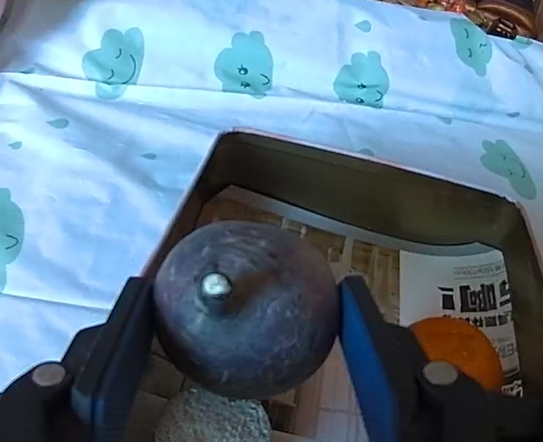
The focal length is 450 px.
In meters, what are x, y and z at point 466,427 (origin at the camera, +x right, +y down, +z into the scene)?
(0.034, 0.036, 0.067)

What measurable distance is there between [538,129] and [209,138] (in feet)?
1.012

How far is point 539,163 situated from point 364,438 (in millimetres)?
283

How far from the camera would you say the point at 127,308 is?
0.100 meters

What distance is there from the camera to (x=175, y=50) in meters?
0.308

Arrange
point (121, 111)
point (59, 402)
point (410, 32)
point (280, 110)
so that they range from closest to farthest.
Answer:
point (59, 402), point (121, 111), point (280, 110), point (410, 32)

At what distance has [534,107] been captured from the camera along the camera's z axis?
0.359m

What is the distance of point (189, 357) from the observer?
10.1cm

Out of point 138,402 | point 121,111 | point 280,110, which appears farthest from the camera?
point 280,110

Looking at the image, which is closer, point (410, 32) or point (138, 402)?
point (138, 402)

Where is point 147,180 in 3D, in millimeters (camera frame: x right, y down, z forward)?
(-66, -21, 232)

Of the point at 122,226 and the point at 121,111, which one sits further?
the point at 121,111

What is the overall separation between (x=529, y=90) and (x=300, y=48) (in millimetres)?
221

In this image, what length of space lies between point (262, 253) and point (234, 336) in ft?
0.068

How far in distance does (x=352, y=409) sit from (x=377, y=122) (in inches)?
8.64

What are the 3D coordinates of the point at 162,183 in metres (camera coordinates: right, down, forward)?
(-0.057, -0.020, 0.233)

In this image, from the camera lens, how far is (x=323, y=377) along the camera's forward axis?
16.6 cm

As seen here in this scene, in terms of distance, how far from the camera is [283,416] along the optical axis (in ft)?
0.498

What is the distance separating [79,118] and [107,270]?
12.1cm

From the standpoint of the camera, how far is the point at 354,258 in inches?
8.49

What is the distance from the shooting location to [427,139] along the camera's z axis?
12.36 inches

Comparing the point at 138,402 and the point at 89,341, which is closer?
the point at 89,341

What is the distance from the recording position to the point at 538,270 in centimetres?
16.4
